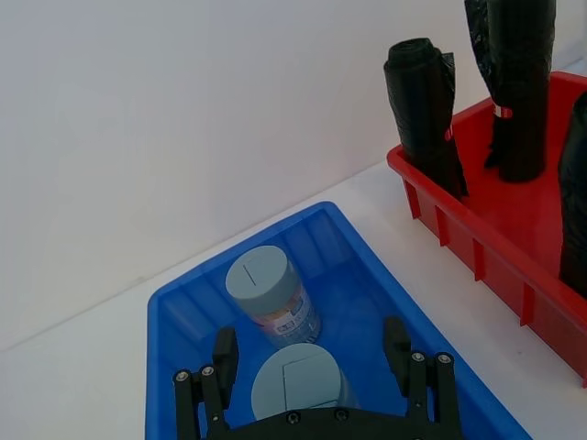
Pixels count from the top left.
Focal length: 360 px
1. What's the z-distance of the blue box at x=184, y=321 from the camera (centimetres)?
32.0 centimeters
2. Is it the case that pixel x=117, y=357 is closer to the camera than pixel x=216, y=274? Return a boolean.
false
3. I'm trying to tell which is farther from the camera, pixel x=537, y=297 or pixel x=199, y=68.
pixel x=199, y=68
4. Distance, pixel x=490, y=252 to the blue box at x=184, y=321 (centimetres)?
25.3 centimeters
5. Give me the depth of pixel x=490, y=252. Give it in centimetres.
24.7 centimeters
6. does pixel x=176, y=357 sit further than 60 centimeters away from the lens
Return a boolean.
false
